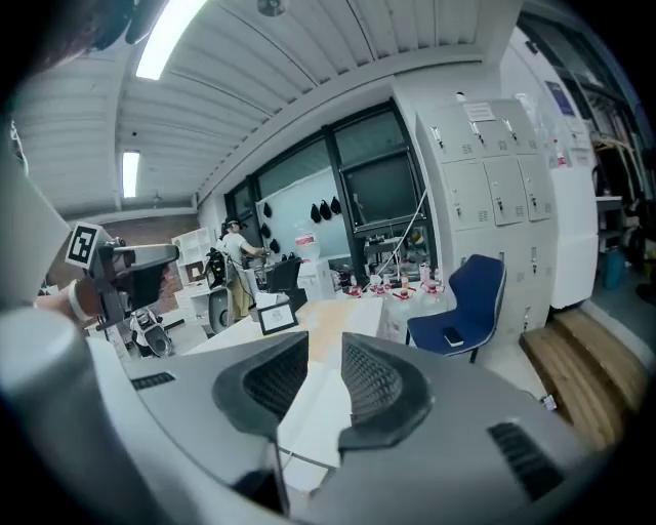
Of the point located at (322, 359) and the point at (285, 171), which lies nearer to the camera? Tell me briefly.
The nearer one is the point located at (322, 359).

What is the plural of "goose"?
Geese.

Determine the distance from the point at (285, 171) to the point at (426, 253). Tell me briefly.
Around 2.47 m, point to point.

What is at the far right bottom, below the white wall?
Those are wooden steps.

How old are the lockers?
Can't tell from the photo.

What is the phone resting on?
The phone is on the seat of the blue chair.

I need the actual distance from the point located at (322, 359) to the point at (301, 223), not the on-screen one. Tell me briefly.
That's roughly 1.45 m.

